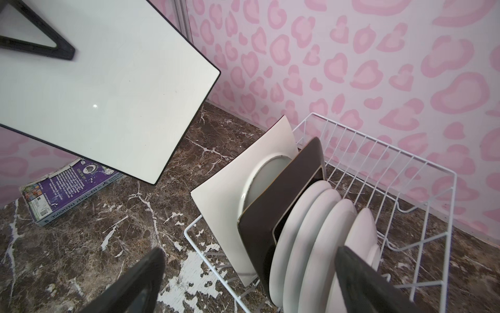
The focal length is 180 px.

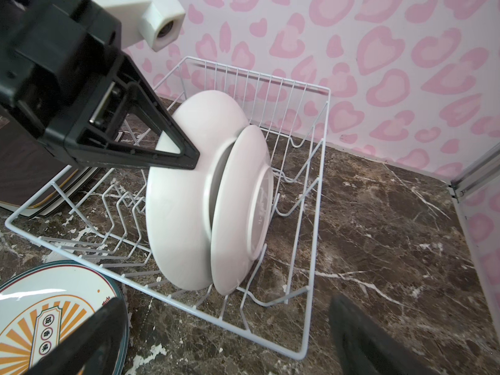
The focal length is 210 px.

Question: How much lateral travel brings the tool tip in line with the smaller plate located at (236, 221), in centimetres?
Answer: Right: 1.1cm

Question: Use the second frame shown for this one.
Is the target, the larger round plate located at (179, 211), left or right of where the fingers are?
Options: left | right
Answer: left

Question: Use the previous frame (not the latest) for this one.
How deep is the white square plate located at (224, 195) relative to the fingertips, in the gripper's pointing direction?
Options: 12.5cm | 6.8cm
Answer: 12.5cm

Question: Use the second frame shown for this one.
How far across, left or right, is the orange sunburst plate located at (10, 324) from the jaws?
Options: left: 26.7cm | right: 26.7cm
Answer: left: 26.7cm

